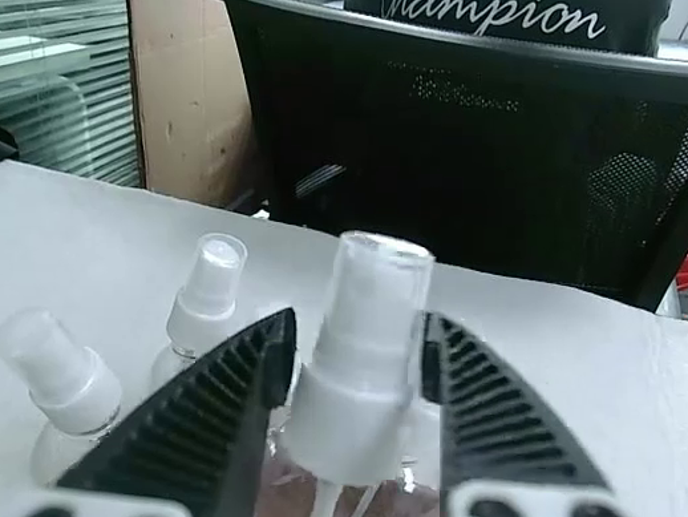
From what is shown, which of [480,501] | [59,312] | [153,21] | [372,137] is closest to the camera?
[480,501]

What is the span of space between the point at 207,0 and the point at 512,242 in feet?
2.86

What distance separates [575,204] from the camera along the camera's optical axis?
1.689ft

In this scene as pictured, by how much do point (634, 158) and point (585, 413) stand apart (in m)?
0.22

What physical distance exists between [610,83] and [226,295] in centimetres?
32.2

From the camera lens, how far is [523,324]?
434mm

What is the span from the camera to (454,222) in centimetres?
56.7

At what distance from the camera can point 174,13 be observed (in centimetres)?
107.2

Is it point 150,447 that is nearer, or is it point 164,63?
point 150,447

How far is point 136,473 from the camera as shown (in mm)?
85

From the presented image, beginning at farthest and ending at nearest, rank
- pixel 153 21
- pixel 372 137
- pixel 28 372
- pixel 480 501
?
pixel 153 21 > pixel 372 137 > pixel 28 372 > pixel 480 501

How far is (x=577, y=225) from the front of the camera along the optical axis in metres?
0.53

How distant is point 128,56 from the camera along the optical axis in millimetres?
1017

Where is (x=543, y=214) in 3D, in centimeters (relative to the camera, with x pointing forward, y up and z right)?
(53.0, 3.9, 17.7)

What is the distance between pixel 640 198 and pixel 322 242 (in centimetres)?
26.8

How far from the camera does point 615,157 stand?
473 mm

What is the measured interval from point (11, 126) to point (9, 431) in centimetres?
67.4

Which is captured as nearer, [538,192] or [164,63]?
[538,192]

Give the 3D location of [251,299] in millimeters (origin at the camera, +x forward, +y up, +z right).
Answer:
(431, -30, -66)

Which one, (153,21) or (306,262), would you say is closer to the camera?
(306,262)

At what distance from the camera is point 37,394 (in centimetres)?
18.5

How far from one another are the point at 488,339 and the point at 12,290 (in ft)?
1.09

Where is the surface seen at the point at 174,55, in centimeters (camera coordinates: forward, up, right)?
(110.2, 37.8, -31.4)
